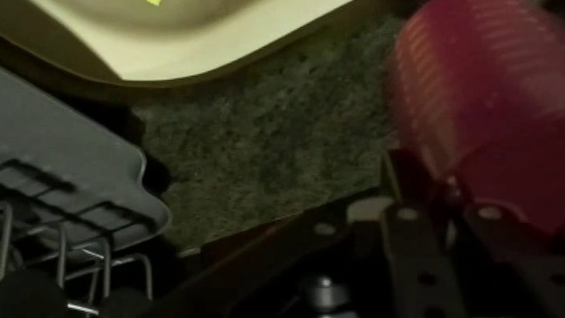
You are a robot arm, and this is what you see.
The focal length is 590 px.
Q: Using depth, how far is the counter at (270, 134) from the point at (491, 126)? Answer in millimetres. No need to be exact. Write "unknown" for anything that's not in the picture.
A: approx. 240 mm
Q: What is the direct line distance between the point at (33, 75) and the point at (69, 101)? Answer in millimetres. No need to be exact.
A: approx. 24 mm
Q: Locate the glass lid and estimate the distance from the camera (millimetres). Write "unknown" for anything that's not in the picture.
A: unknown
